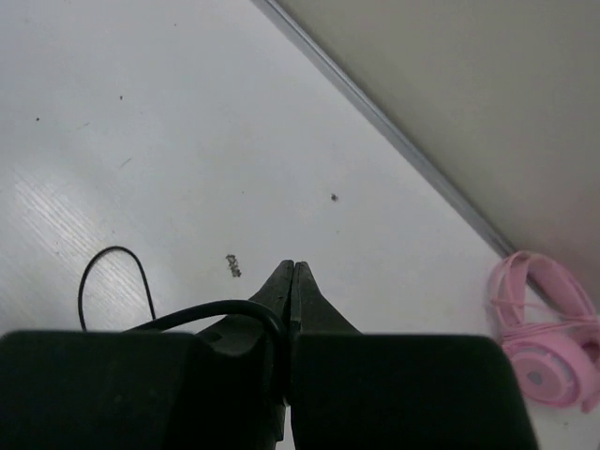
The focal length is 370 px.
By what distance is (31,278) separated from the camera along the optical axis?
1.181 ft

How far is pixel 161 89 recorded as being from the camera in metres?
0.472

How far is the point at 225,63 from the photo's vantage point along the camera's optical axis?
518mm

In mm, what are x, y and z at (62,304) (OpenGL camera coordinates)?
(-245, -81, -362)

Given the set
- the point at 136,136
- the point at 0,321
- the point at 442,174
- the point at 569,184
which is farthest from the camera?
the point at 442,174

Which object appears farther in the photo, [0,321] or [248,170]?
[248,170]

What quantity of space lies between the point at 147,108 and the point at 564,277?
63.4cm

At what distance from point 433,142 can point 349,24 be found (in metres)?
0.220

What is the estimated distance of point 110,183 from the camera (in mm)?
414

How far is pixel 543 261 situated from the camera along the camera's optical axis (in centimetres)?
54.8

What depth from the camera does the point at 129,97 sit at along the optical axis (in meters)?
0.453

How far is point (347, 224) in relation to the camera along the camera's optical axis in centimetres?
50.2

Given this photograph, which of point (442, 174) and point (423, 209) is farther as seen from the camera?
point (442, 174)

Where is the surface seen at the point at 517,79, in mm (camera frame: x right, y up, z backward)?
(253, 174, -442)

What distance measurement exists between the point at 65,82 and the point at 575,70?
58.1cm

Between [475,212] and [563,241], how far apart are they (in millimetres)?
128

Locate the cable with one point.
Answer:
(225, 309)

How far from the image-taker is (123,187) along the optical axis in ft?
1.369
